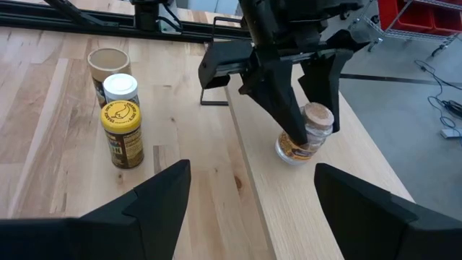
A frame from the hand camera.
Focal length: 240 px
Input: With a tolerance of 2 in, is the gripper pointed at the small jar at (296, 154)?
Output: no
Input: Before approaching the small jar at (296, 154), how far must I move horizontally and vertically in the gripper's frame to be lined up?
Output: right: 2.2 in / down: 2.0 in
